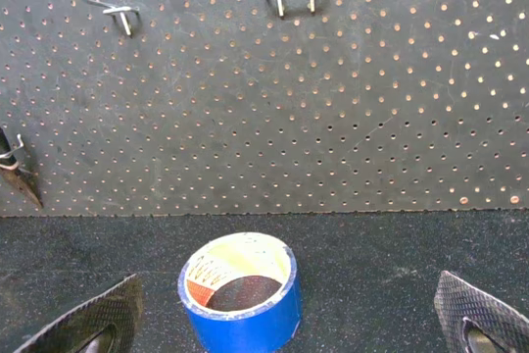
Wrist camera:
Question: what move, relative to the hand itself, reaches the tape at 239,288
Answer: 5 cm left / 15 cm down / 14 cm forward

